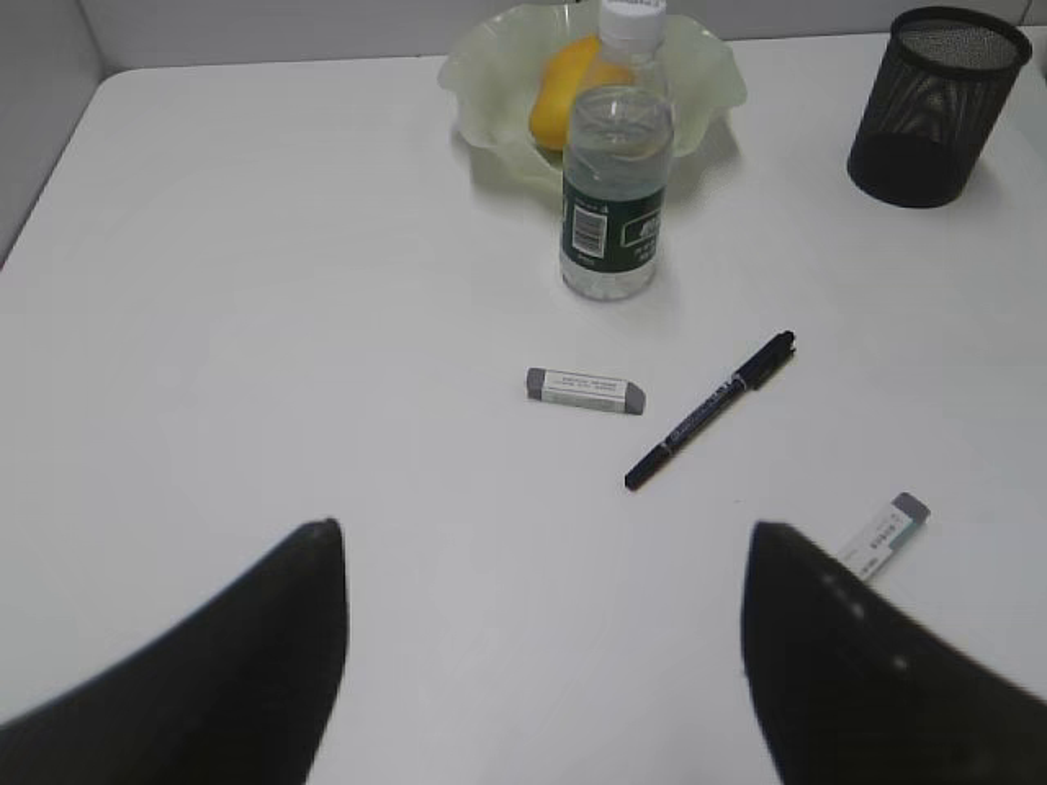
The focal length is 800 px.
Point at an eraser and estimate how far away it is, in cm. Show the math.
Pixel: (601, 393)
Edge pixels: (527, 382), (646, 399)
Apparent size = sqrt((646 - 527)**2 + (399 - 382)**2) = 120 px
Physical size ~ 6.5 cm
Depth = focal length * physical size / apparent size = 800 * 6.5 / 120 = 43.3 cm
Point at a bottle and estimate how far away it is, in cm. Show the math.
Pixel: (619, 134)
Edge pixels: (566, 145), (672, 152)
Apparent size = sqrt((672 - 566)**2 + (152 - 145)**2) = 106 px
Physical size ~ 5.6 cm
Depth = focal length * physical size / apparent size = 800 * 5.6 / 106 = 42.3 cm
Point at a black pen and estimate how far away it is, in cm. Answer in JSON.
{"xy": [776, 352], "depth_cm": 45.1}
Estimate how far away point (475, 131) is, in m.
0.544
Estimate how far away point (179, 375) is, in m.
0.459
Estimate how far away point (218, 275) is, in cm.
51.3
